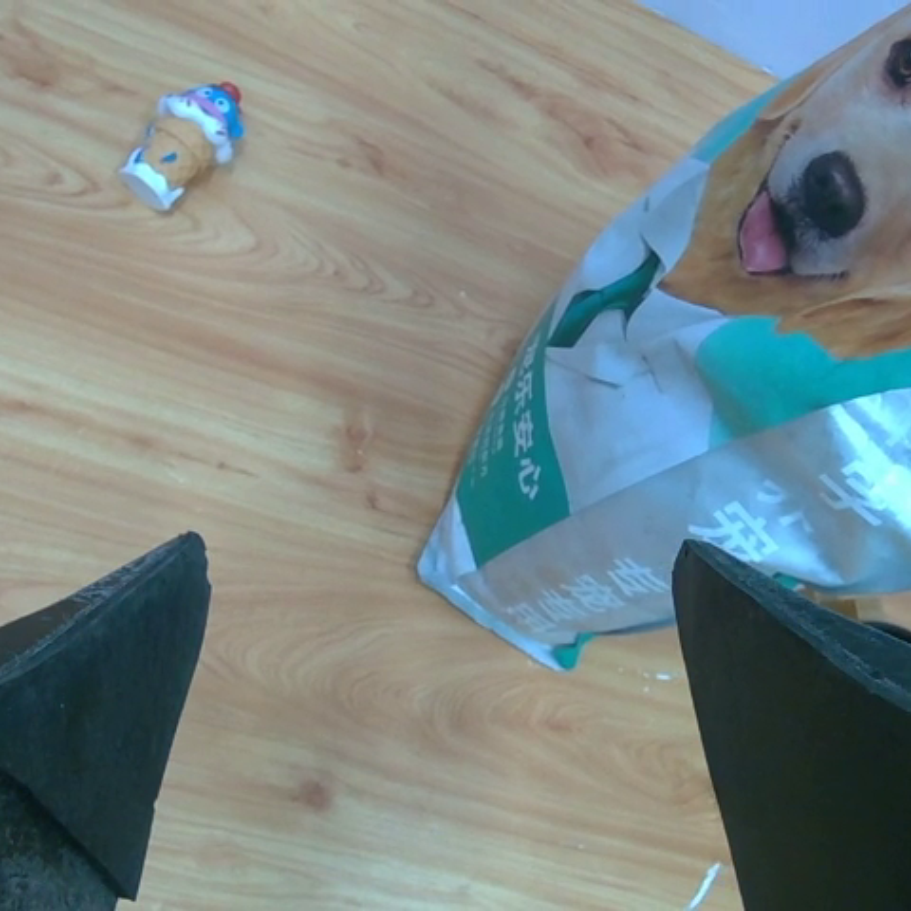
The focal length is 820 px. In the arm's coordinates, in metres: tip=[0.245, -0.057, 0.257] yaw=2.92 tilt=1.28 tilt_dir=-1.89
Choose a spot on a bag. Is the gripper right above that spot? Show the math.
Bag: at (883, 340)
Going straight down, the gripper lands at: (251, 688)
Error right in the picture ≈ 0.107 m
Error up in the picture ≈ 0.062 m
Picture right, in the arm's axes = (cos(yaw), sin(yaw)) = (cos(2.92), sin(2.92)) = (-0.976, 0.220)
Picture up, in the arm's axes = (-sin(yaw), cos(yaw)) = (-0.220, -0.976)
Move = error right × picture right + error up × picture up = 0.107 × (-0.976, 0.220) + 0.062 × (-0.220, -0.976) = (-0.118, -0.037) m
Target = tip + move = (0.245, -0.057) + (-0.118, -0.037) = (0.127, -0.094) m
Length of the move = √((-0.118)² + (-0.037)²) = 0.124 m
Lined up (within 0.02 m)? 0.124 ≥ 0.02, so no
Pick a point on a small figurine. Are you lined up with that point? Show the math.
Small figurine: at (194, 131)
Going straight down, the gripper lands at: (251, 688)
Error right in the picture ≈ -0.059 m
Error up in the picture ≈ 0.263 m
Picture right, in the arm's axes = (cos(yaw), sin(yaw)) = (cos(2.92), sin(2.92)) = (-0.976, 0.220)
Picture up, in the arm's axes = (-sin(yaw), cos(yaw)) = (-0.220, -0.976)
Move = error right × picture right + error up × picture up = -0.059 × (-0.976, 0.220) + 0.263 × (-0.220, -0.976) = (0.000, -0.270) m
Target = tip + move = (0.245, -0.057) + (0.000, -0.270) = (0.245, -0.327) m
Length of the move = √(0.000² + (-0.270)²) = 0.270 m
Lined up (within 0.02 m)? 0.270 ≥ 0.02, so no
